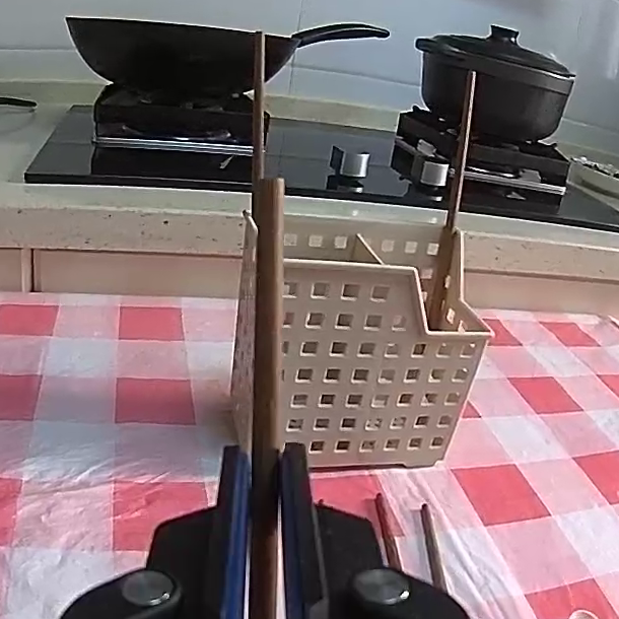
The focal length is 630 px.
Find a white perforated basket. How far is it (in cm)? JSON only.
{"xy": [371, 385], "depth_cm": 36.7}
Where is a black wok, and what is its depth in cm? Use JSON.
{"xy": [152, 55], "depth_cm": 67.1}
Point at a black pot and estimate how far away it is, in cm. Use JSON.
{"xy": [524, 87], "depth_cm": 75.6}
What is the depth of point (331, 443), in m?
0.384
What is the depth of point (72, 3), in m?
0.945
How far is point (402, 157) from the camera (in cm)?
86.7
